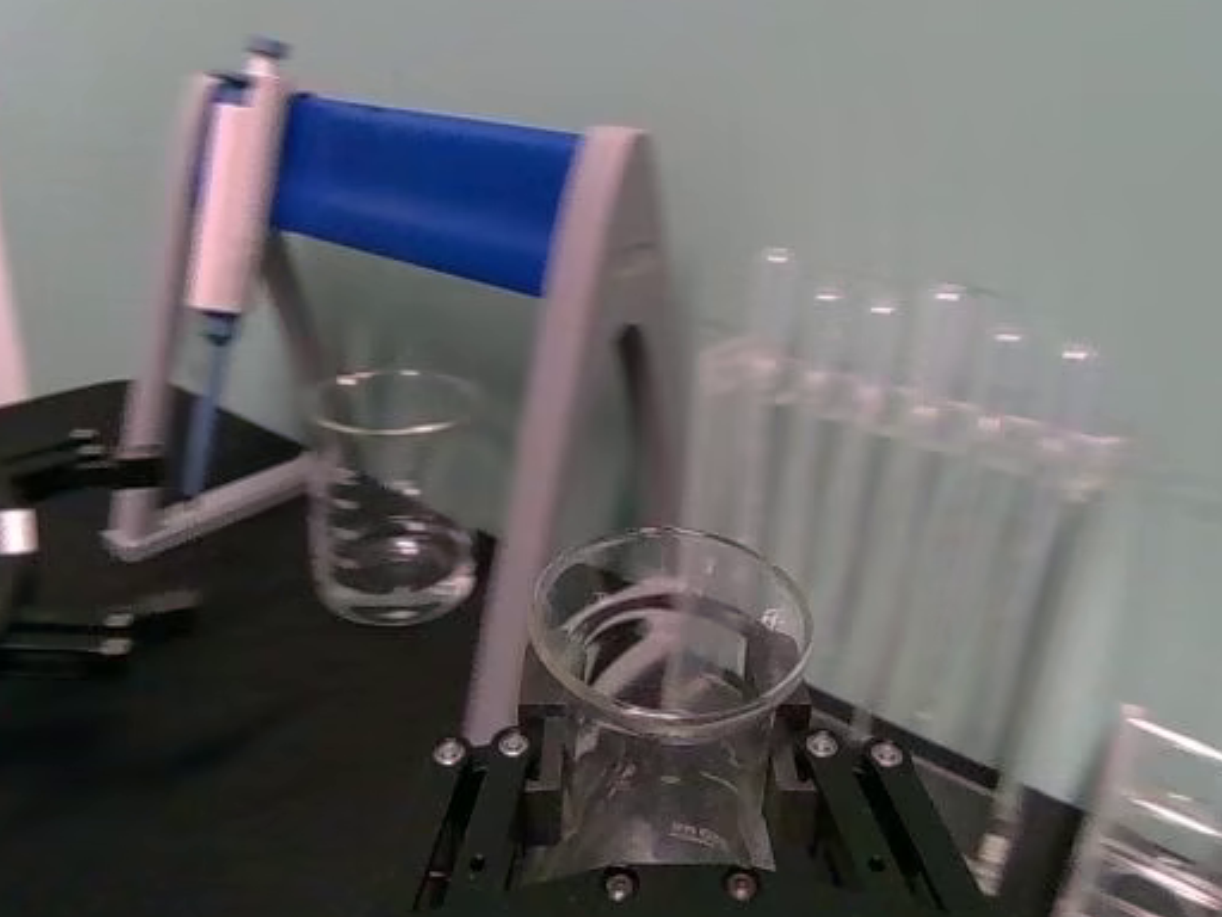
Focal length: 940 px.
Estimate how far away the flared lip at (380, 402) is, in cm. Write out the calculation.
Real size ≈ 9.0 cm
Opposite edges: (309, 402), (478, 402)
Apparent size = 478 - 309 = 169 px
Depth = focal length × real size / apparent size = 940 × 9.0 / 169 = 50.1 cm
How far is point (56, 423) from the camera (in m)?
0.696
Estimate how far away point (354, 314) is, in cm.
63.5
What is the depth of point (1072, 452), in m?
0.326
